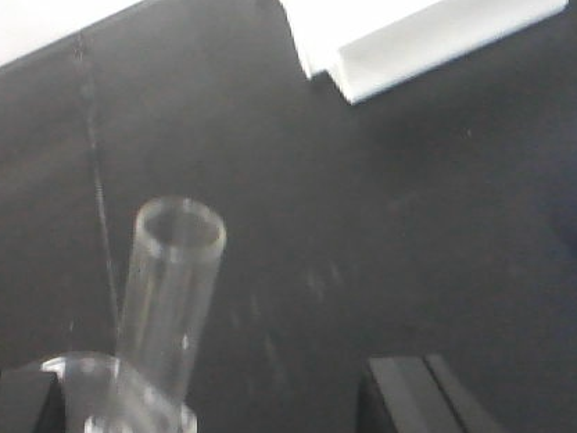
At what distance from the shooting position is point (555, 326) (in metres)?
0.275

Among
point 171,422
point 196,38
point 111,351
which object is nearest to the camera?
point 171,422

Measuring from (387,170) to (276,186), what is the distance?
0.197 feet

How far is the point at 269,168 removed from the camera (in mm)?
393

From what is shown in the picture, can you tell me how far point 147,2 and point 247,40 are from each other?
0.487ft

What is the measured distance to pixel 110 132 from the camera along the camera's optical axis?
47.7 centimetres

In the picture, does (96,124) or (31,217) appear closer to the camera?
(31,217)

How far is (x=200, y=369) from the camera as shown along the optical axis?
308 millimetres

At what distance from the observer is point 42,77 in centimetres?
57.5

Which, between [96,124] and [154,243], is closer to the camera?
[154,243]

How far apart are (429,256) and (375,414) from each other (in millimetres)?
218

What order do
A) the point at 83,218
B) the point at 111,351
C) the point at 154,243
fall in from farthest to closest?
the point at 83,218 → the point at 111,351 → the point at 154,243

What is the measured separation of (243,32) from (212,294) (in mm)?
249

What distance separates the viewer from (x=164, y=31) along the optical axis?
21.98 inches

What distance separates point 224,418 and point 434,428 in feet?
0.671

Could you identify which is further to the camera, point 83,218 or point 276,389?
point 83,218

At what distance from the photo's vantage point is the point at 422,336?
28.9cm

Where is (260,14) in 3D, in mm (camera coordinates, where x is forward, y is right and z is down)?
(525, -22, -152)

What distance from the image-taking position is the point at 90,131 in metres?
0.487

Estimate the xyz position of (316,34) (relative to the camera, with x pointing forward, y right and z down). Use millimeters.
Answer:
(359, 14, -93)

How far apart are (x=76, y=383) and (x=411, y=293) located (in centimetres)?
15.7

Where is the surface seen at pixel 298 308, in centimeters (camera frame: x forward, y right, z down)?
(31.6, 0.5, 4.2)

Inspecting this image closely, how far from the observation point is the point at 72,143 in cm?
48.3
